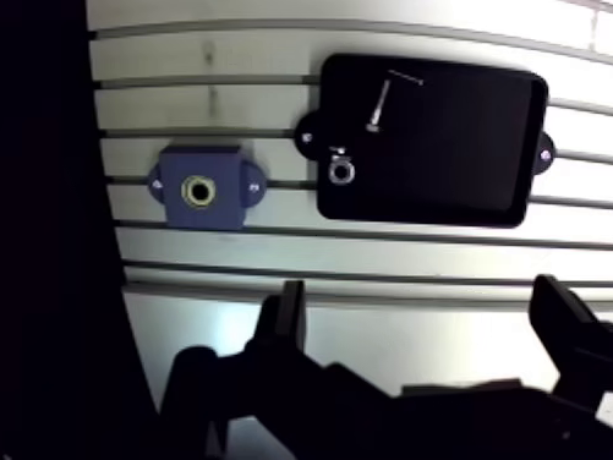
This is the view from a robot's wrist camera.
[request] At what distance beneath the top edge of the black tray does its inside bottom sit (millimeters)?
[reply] Roughly 11 mm
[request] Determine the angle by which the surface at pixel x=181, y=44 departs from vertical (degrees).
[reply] Roughly 90 deg
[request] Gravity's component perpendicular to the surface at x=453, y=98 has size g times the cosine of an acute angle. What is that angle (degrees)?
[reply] Roughly 1 deg
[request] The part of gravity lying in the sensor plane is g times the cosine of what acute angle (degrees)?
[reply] Roughly 61 deg
